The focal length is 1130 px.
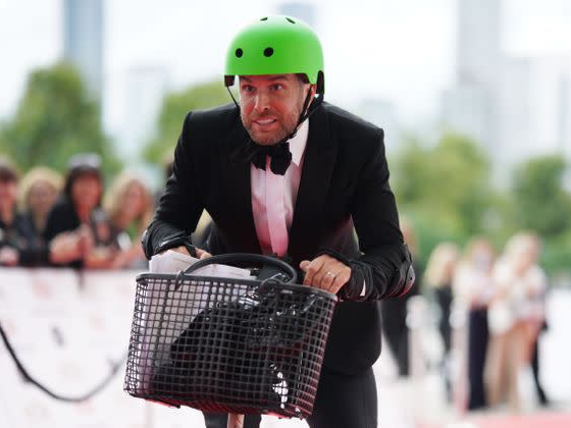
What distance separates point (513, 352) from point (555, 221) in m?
64.5

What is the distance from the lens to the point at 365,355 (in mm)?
3626

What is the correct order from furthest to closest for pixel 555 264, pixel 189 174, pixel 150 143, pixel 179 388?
pixel 150 143
pixel 555 264
pixel 189 174
pixel 179 388

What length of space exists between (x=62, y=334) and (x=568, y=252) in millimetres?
51190

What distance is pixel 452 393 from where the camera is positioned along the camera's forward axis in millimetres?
13520

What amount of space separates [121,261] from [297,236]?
4161 mm

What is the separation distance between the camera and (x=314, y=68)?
3205mm

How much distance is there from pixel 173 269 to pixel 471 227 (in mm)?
76002

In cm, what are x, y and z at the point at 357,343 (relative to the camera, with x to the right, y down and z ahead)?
(23, 42, 362)

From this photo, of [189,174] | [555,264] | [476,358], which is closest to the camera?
[189,174]

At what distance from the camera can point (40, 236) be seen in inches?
295

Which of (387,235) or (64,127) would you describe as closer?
(387,235)

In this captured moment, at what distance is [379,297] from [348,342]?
15.5 inches

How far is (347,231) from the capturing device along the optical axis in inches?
143

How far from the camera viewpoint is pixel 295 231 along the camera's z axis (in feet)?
11.3

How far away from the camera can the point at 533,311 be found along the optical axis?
13745 mm

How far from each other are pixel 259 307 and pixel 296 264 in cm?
69

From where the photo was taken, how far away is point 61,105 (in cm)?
5811

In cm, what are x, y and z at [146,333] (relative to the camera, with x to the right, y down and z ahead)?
(-36, 31, 294)

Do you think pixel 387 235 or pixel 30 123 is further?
pixel 30 123

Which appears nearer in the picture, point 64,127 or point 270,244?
point 270,244

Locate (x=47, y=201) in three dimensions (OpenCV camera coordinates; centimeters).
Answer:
(-173, -9, 823)

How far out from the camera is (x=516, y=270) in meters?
13.5
